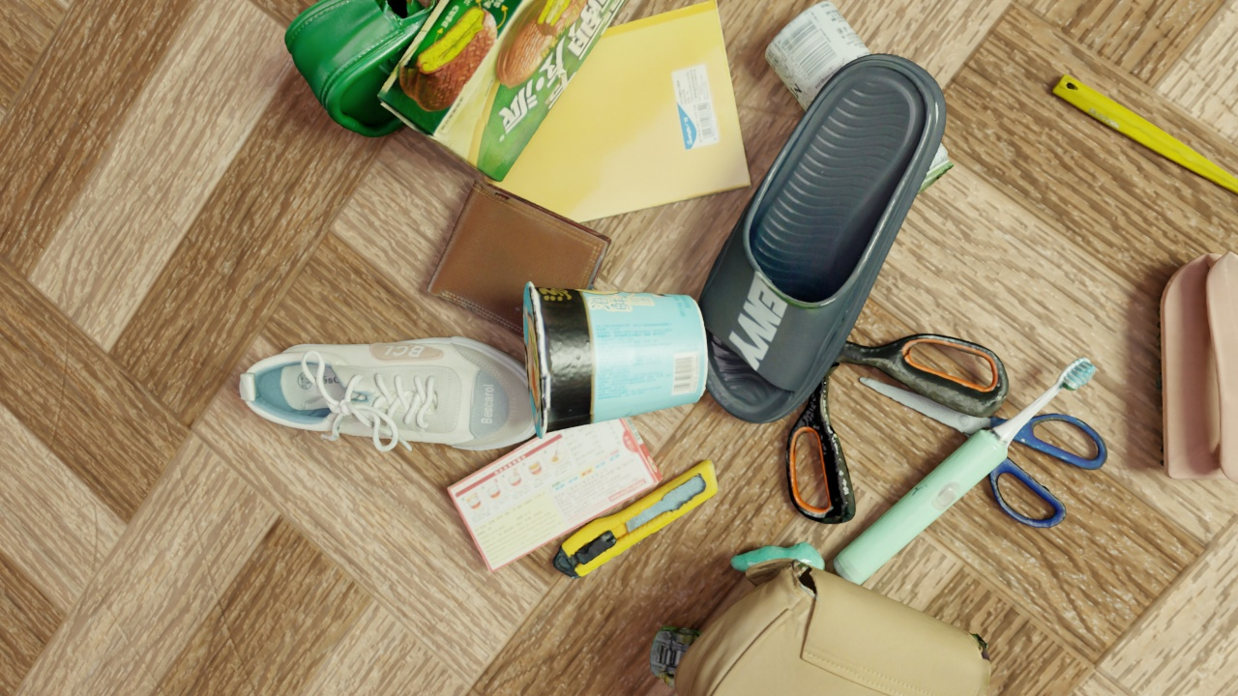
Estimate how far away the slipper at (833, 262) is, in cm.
59.1
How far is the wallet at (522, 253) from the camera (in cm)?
68.9
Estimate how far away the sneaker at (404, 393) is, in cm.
69.2
